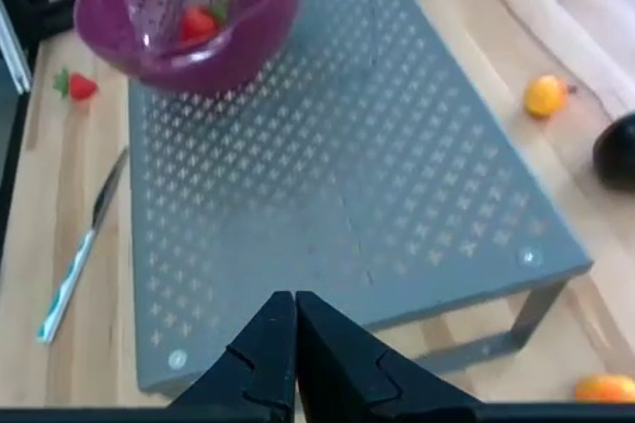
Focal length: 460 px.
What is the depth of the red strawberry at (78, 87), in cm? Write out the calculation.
Physical size ~ 4.9 cm
Opposite edges: (55, 80), (94, 92)
Size in the image = sqrt((94 - 55)**2 + (92 - 80)**2) = 41 px
Distance = focal length * physical size / size in the image = 460 * 4.9 / 41 = 55.0 cm
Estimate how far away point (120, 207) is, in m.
0.480
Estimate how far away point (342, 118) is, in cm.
27.7
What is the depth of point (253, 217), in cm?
25.9
